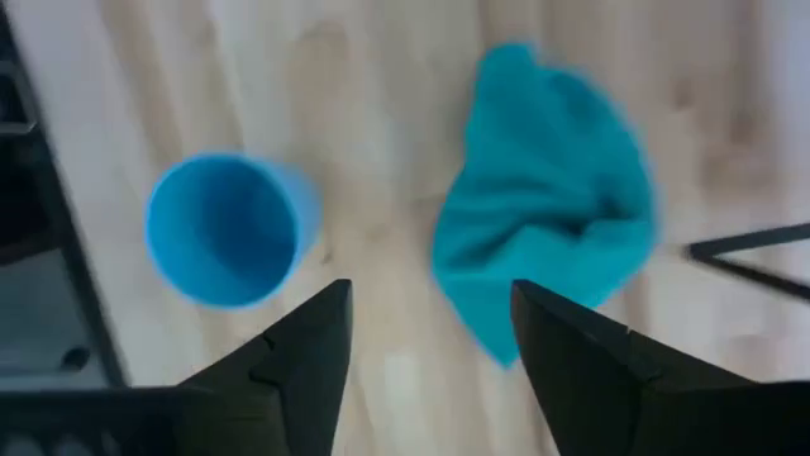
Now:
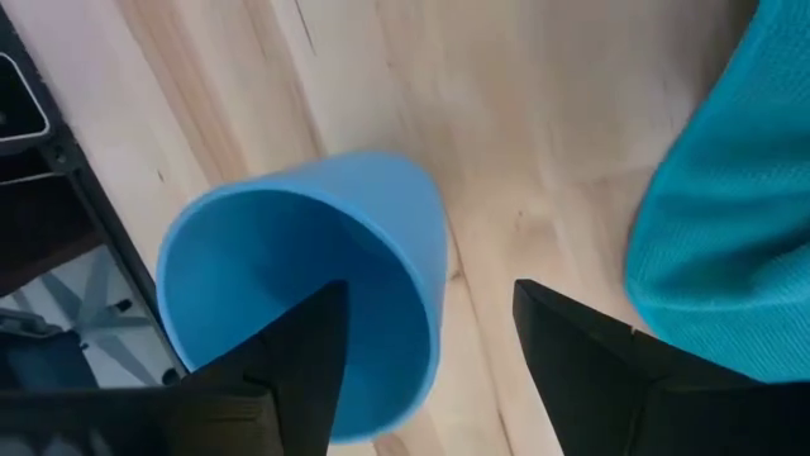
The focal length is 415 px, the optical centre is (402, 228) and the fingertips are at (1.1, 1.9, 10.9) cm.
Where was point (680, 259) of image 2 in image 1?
[456, 248]
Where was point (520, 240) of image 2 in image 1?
[372, 236]
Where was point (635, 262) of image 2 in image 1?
[436, 251]
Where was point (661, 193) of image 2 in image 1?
[447, 208]
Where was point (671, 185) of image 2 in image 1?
[452, 203]
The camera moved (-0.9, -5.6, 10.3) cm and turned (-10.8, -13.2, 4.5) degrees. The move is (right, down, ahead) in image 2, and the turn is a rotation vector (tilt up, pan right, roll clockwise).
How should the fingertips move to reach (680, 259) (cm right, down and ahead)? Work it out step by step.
In image 1: (456, 248)
Lens distortion: small
Corrected for the turn = (456, 248) rotated by (10.8, 13.2, -4.5) degrees = (558, 159)
Parallax in x = 558 − 680 = -122 px
Pixels from centre = 558 − 402 = 156 px
Depth = (focal length × move right − pixels from centre × move ahead) ÷ parallax = (415 × (-0.9) − 156 × 10.3) ÷ (-122) = (-373.5 − 1606.8) ÷ (-122) = -1980.3 ÷ (-122) = 16.2 cm
Right of the camera = (x − centre x) × depth ÷ focal length = (680 − 402) × 16.2 ÷ 415 = 10.9 cm
Down from the camera = (y − centre y) × depth ÷ focal length = (259 − 228) × 16.2 ÷ 415 = 1.2 cm
Offset = (right, down, depth) − fingertips = (10.9, 1.2, 16.2) − (1.1, 1.9, 10.9) = (9.8, -0.7, 5.3) cm
Between the fingers? no
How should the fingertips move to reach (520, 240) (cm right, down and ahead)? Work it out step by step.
In image 1: (372, 236)
Lens distortion: small
Corrected for the turn = (372, 236) rotated by (10.8, 13.2, -4.5) degrees = (466, 155)
Parallax in y = 155 − 240 = -85 px
Pixels from centre = 155 − 228 = -73 px
Depth = (focal length × move down − pixels from centre × move ahead) ÷ parallax = (415 × (-5.6) − (-73) × 10.3) ÷ (-85) = (-2324 − (-751.9)) ÷ (-85) = -1572.1 ÷ (-85) = 18.5 cm
Right of the camera = (x − centre x) × depth ÷ focal length = (520 − 402) × 18.5 ÷ 415 = 5.3 cm
Down from the camera = (y − centre y) × depth ÷ focal length = (240 − 228) × 18.5 ÷ 415 = 0.5 cm
Offset = (right, down, depth) − fingertips = (5.3, 0.5, 18.5) − (1.1, 1.9, 10.9) = (4.2, -1.4, 7.6) cm
Between the fingers? no
